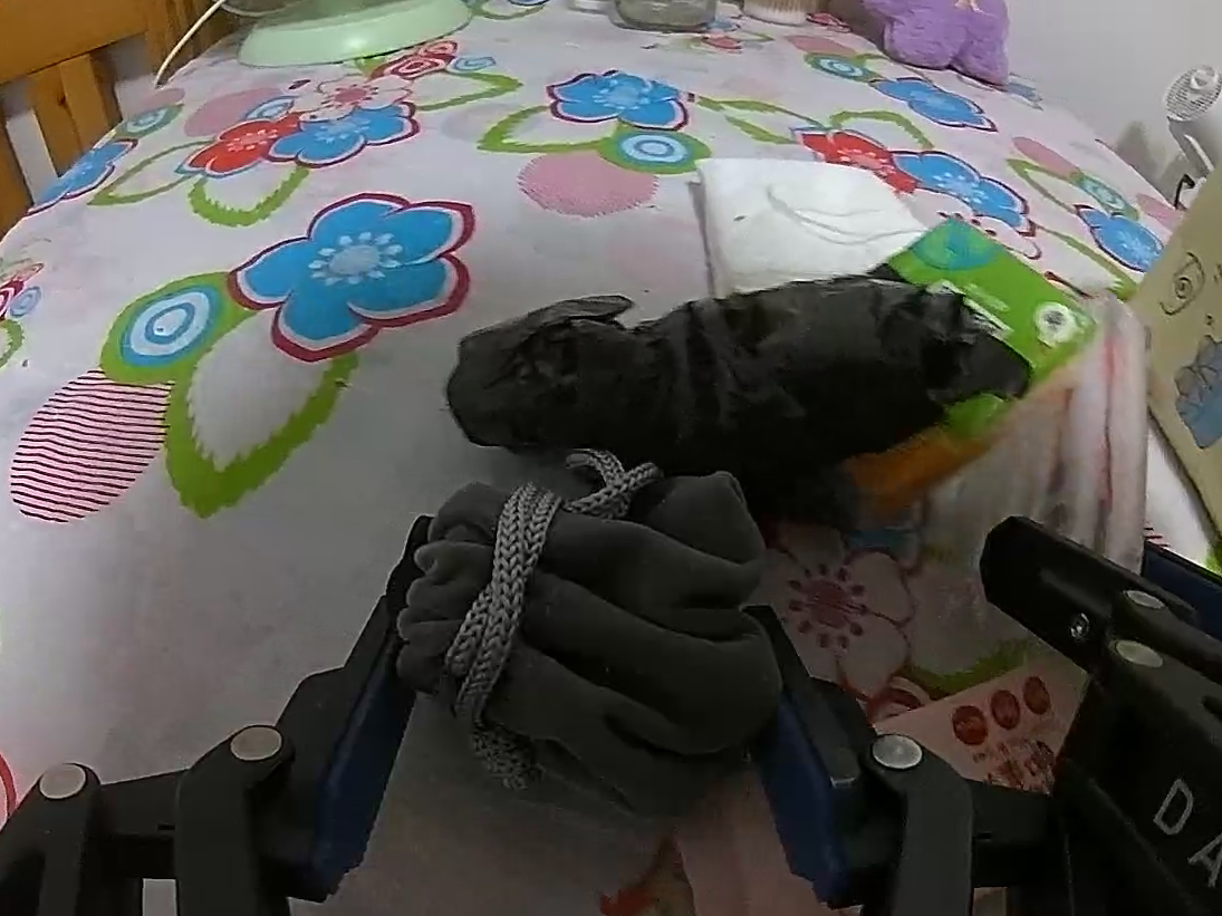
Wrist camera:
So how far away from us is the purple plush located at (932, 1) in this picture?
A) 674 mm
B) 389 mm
B)
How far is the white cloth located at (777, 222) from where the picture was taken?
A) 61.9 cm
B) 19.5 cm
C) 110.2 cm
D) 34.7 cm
B)
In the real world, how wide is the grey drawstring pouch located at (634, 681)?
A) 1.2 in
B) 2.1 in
B)
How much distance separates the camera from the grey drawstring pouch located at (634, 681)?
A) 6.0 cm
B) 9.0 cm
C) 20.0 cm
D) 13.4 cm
B)
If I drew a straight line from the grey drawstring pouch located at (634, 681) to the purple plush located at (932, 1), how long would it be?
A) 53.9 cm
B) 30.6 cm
A)
